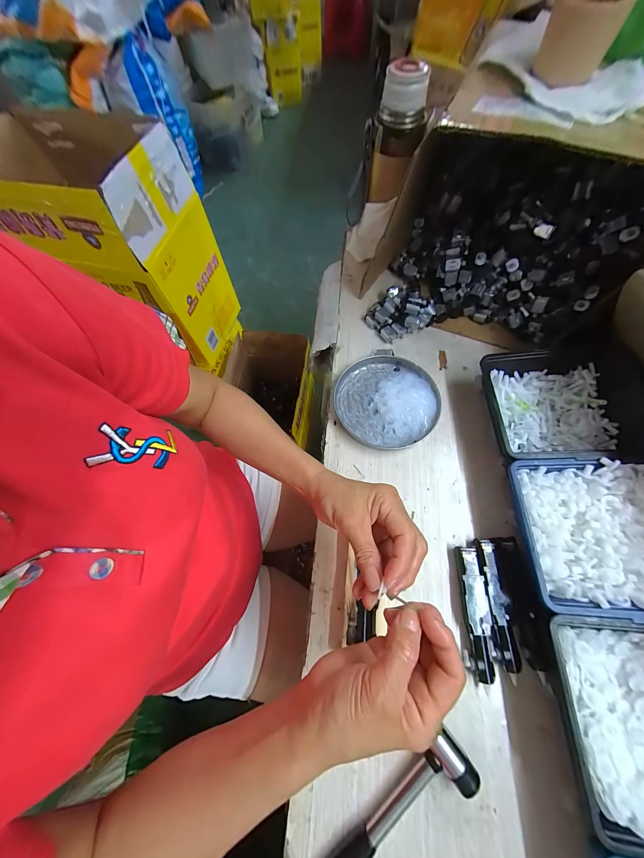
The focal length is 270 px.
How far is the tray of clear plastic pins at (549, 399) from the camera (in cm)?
35.6
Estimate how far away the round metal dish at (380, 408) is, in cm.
39.2
